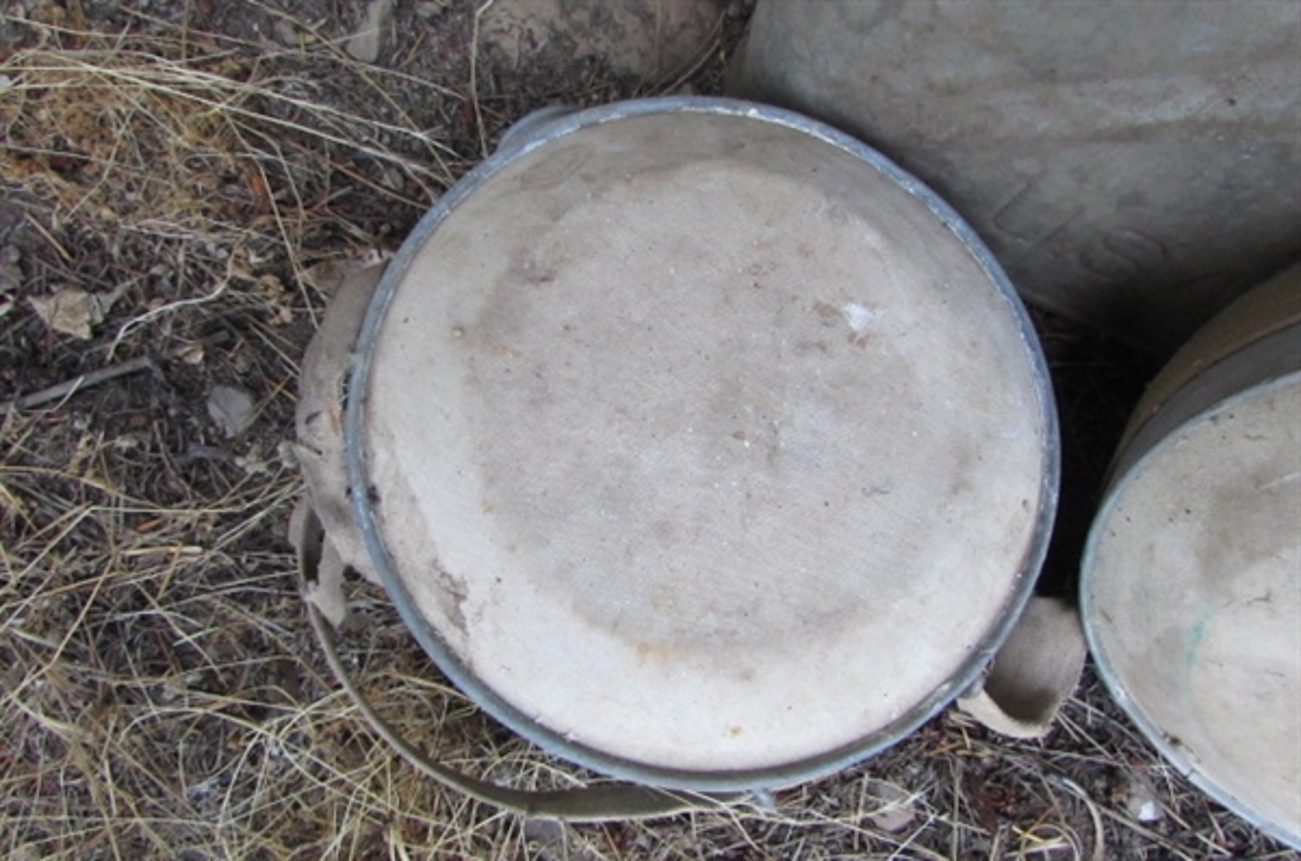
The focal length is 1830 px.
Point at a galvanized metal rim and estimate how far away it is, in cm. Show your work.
Position in the image: (525, 721)
Endpoints: (382, 285), (1007, 630)
Apparent span = sqrt((1007 - 382)^2 + (630 - 285)^2) = 714 px
Actual span ≈ 27.5 cm
Depth = focal length * actual span / apparent span = 1830 * 27.5 / 714 = 70.5 cm
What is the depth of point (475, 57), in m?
0.898
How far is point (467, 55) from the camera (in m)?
0.900
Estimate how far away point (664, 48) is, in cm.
90.6
